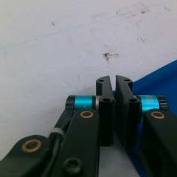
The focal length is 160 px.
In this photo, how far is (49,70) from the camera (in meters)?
0.12

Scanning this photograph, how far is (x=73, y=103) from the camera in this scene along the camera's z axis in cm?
8.5

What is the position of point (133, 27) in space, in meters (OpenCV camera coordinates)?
(0.044, -0.060, 0.155)

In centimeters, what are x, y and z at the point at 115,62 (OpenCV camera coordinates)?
(2.2, -2.2, 13.1)

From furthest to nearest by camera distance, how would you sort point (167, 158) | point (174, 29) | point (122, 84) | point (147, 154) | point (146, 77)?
point (174, 29), point (146, 77), point (122, 84), point (147, 154), point (167, 158)

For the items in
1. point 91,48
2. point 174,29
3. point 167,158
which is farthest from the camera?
point 174,29

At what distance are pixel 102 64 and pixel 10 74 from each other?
6.8cm

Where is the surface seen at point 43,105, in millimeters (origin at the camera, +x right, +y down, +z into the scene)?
(-29, 11, 107)

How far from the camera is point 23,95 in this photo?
0.11 metres

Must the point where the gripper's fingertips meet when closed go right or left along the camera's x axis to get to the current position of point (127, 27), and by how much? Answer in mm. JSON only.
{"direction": "right", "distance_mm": 21}

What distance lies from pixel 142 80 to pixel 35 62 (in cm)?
8.1

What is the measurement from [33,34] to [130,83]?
94 mm

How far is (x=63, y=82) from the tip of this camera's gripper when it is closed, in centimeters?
3.7

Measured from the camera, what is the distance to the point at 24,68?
0.12m

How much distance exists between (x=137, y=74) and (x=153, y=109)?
0.05 meters

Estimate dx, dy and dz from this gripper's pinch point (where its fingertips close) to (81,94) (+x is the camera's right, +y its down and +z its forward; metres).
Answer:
(-0.022, -0.002, 0.002)

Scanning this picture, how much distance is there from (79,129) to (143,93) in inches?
2.40

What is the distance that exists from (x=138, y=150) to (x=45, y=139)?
0.05 m

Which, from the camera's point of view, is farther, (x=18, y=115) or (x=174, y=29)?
(x=174, y=29)

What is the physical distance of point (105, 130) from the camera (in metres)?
0.08

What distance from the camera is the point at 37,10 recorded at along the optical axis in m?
0.15

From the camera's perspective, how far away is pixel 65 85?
11.6 centimetres

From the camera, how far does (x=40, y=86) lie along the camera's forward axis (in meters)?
0.11

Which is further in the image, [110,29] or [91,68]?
[110,29]

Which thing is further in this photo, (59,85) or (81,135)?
(59,85)

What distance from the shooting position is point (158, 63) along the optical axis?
13.5cm

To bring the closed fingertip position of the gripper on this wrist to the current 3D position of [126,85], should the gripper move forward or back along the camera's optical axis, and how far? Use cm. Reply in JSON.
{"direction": "back", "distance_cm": 2.2}
